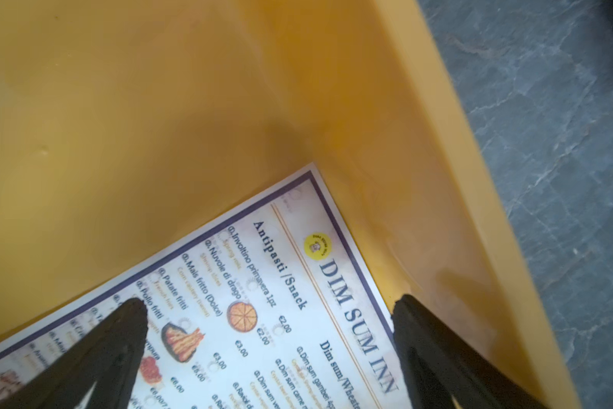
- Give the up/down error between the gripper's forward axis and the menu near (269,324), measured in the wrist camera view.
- In the tool frame, the up-or-down offset from the tool line to the menu near (269,324) is 1.4in down.
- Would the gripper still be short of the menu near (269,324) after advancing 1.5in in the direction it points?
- No
